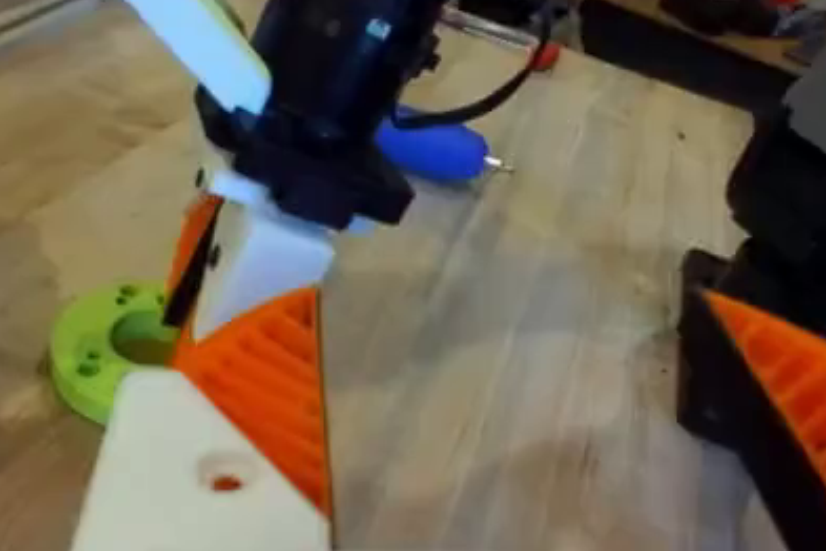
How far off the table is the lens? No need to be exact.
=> The camera is at 276 mm.
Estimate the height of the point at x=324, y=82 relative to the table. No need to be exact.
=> Its height is 178 mm.
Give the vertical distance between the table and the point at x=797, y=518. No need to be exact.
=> Its height is 188 mm.
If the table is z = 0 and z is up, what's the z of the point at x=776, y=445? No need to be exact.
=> It's 192 mm up.
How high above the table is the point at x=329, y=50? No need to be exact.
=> Its height is 187 mm.
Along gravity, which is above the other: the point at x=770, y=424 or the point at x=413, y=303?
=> The point at x=770, y=424 is higher.
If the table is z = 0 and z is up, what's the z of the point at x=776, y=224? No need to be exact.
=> Its height is 98 mm.
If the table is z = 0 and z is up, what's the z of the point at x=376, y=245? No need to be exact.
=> It's 0 mm up.
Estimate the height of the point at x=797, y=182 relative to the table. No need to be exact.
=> It's 122 mm up.
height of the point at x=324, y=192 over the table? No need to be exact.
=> It's 148 mm up.
